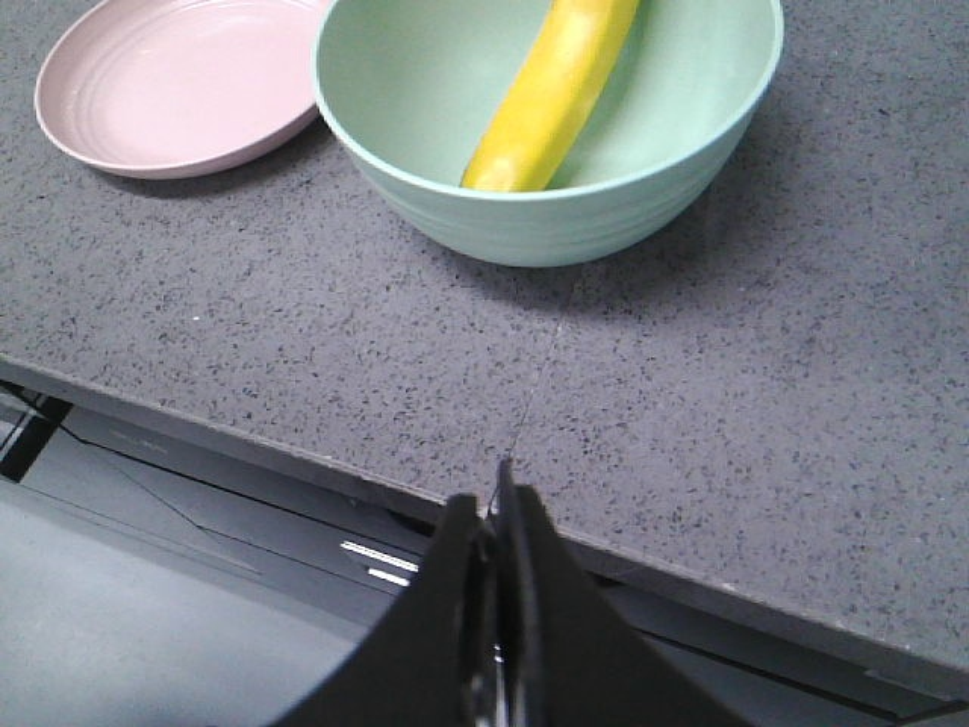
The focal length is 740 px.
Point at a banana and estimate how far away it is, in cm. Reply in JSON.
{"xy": [553, 88], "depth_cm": 34.3}
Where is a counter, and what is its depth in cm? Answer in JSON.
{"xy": [536, 379], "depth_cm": 33.3}
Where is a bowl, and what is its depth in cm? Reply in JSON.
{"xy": [606, 197], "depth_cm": 26.5}
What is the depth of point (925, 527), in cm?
28.1
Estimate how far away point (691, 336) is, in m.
0.335
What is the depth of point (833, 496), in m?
0.292
